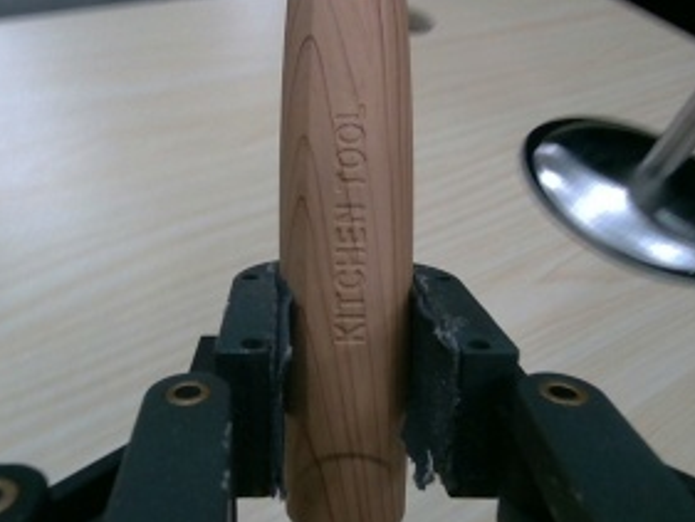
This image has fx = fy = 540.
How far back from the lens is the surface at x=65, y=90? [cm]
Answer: 30.4 cm
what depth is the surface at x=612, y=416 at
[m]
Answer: 0.068 m
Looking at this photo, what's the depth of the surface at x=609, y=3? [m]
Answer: 0.555 m
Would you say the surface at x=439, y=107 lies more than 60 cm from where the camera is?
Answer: no
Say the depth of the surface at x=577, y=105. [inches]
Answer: 16.0 in
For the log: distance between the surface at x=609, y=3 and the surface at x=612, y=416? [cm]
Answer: 60.2 cm
